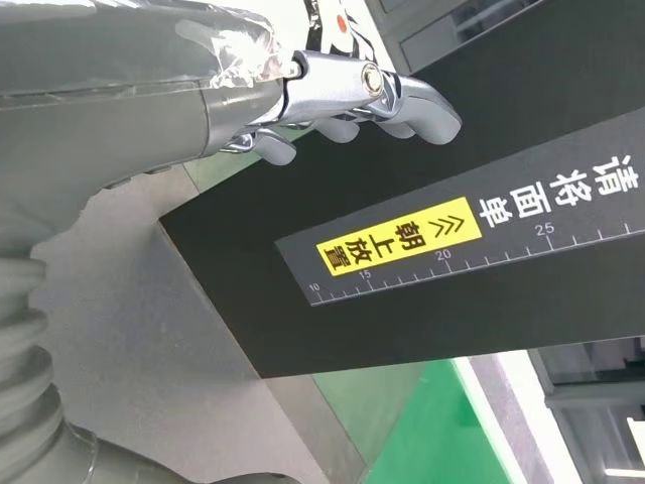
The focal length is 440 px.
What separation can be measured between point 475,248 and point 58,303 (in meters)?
0.206

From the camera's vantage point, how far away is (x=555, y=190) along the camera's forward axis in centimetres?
15.4

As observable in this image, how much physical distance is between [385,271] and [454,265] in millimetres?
34

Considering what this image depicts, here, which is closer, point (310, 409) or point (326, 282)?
point (326, 282)

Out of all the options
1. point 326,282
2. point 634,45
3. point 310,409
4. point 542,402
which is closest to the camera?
point 634,45

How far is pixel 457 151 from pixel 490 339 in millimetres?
87

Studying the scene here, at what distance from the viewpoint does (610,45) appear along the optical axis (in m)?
0.129

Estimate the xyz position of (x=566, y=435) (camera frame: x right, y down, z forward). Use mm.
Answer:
(967, 763, 1653)

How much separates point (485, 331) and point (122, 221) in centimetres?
21.2

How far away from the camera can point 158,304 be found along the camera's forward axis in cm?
26.5

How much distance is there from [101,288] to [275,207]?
10.8 cm

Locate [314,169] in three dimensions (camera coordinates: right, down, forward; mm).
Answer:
(-3, -34, 205)

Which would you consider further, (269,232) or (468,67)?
(269,232)

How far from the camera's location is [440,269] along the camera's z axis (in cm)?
19.3

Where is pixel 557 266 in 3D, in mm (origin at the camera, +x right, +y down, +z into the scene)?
(92, 10, 165)

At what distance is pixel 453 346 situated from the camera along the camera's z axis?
207 millimetres

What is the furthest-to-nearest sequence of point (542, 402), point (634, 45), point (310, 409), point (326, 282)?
point (542, 402), point (310, 409), point (326, 282), point (634, 45)

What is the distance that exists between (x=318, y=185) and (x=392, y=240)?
4.4 centimetres

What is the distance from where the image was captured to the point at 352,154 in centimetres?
19.1

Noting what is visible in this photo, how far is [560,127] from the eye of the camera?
0.475 ft

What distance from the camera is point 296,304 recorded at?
9.90 inches

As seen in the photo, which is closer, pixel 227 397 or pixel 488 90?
pixel 488 90

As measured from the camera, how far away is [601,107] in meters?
0.136
